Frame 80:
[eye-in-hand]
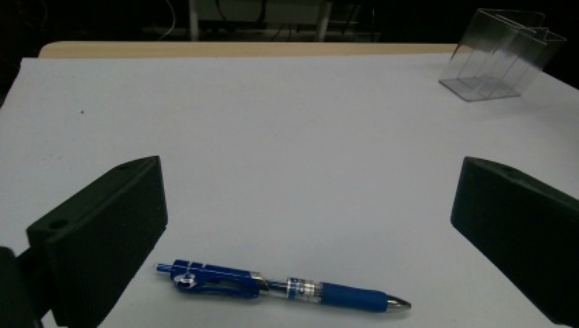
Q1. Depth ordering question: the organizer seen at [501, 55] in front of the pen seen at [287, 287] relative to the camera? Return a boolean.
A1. False

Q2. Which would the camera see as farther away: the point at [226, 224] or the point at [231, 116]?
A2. point at [231, 116]

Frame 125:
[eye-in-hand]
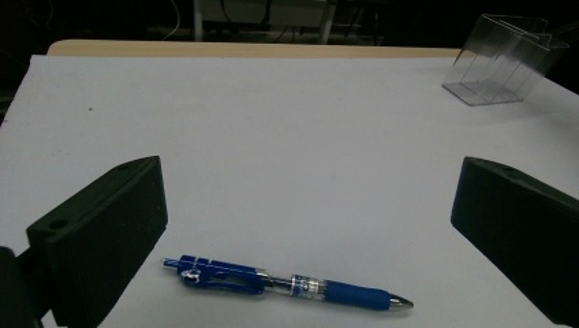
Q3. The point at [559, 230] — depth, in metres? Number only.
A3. 0.066

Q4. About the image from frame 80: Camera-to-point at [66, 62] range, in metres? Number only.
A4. 0.319

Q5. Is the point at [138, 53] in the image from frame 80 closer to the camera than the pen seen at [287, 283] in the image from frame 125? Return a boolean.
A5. False

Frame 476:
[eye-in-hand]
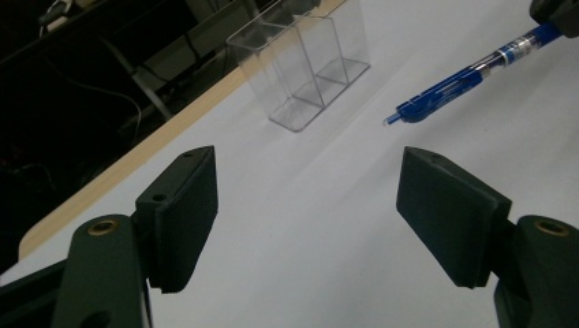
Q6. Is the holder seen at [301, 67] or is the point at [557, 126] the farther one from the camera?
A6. holder seen at [301, 67]

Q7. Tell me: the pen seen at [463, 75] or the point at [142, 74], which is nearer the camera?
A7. pen seen at [463, 75]

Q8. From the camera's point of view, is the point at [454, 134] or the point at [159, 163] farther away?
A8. point at [159, 163]

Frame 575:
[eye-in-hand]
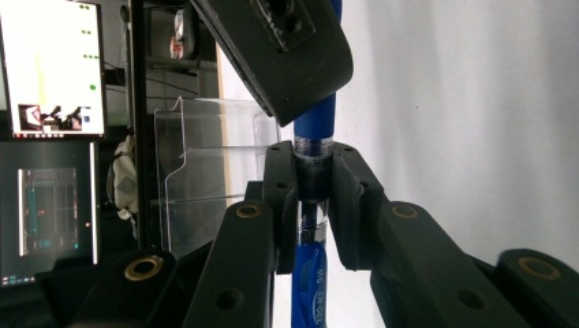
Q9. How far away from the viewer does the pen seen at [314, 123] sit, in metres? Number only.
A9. 0.093

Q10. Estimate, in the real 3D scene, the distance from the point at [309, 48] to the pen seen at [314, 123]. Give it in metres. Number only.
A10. 0.029

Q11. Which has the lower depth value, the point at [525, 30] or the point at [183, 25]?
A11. point at [525, 30]

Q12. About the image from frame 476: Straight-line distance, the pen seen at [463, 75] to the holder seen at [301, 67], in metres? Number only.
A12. 0.148

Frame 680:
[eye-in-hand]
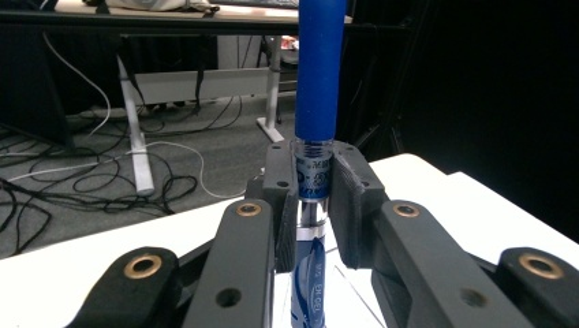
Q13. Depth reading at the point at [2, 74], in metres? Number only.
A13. 1.146

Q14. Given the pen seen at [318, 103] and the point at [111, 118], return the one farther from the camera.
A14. point at [111, 118]

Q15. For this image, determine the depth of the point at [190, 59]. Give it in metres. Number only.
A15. 1.548

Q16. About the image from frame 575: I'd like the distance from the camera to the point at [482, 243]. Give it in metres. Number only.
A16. 0.123

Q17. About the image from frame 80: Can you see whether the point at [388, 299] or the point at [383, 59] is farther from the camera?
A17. point at [383, 59]

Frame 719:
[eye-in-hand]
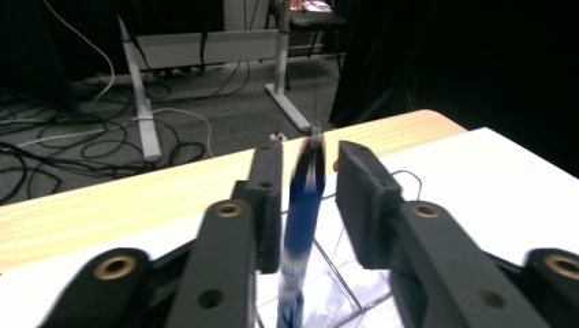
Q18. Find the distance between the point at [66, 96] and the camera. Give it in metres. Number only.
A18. 1.158

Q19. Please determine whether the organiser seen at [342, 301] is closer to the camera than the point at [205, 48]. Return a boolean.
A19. True

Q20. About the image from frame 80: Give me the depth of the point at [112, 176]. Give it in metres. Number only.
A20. 0.074

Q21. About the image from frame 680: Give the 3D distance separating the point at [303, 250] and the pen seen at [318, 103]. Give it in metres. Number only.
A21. 0.050

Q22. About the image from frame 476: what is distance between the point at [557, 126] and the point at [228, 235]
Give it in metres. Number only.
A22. 0.271

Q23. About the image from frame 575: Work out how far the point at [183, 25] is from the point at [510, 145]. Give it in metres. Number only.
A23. 2.067

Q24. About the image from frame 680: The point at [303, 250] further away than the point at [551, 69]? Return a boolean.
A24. False

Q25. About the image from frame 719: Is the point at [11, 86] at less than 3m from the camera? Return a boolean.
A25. True

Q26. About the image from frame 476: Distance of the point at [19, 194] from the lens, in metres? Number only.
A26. 1.249

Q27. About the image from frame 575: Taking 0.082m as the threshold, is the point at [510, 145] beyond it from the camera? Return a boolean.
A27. True

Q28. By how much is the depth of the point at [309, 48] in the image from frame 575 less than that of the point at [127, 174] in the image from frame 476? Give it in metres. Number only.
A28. 0.351

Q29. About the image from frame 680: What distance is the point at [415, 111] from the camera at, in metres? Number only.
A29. 1.285

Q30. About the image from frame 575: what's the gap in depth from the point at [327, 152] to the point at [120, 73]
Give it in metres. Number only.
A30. 1.380

